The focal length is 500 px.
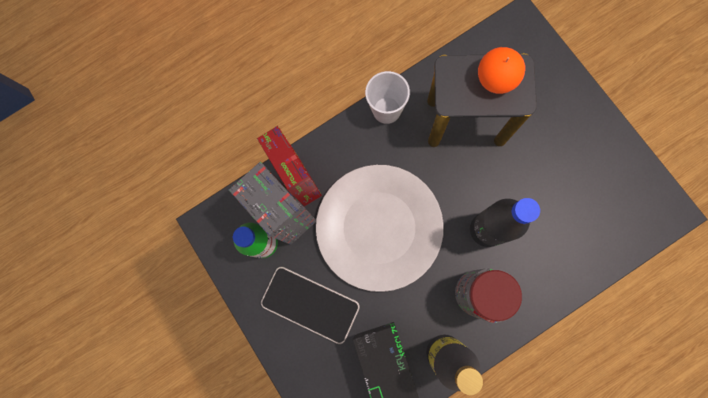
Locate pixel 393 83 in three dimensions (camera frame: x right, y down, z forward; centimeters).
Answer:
(6.7, -19.4, 82.9)

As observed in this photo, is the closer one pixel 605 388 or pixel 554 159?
pixel 554 159

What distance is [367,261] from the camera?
835mm

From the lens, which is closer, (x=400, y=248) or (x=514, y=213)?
(x=514, y=213)

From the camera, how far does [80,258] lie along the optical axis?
5.618ft

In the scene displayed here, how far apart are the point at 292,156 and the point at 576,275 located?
50.3cm

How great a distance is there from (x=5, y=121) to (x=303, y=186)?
1.634 meters

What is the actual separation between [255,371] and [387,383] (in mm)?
1003

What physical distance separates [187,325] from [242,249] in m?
1.044

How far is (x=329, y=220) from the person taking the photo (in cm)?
84.3

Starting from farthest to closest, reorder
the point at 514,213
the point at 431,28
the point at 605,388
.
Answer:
the point at 431,28, the point at 605,388, the point at 514,213

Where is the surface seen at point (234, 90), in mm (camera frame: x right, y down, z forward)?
(-431, -391, 1784)

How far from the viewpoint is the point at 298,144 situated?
880mm

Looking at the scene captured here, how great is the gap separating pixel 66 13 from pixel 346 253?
1687 millimetres

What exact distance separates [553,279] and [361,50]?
121.1cm

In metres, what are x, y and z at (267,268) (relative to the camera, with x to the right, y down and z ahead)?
(-0.148, 0.118, 0.847)

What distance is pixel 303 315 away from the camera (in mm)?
822

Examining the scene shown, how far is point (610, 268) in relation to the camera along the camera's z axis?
81.6 centimetres

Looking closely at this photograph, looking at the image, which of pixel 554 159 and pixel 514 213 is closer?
pixel 514 213

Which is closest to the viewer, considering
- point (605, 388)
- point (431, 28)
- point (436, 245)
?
point (436, 245)

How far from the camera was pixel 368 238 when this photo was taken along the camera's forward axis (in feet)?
2.762

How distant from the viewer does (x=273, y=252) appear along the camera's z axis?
0.846 meters

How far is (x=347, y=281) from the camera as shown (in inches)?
32.28
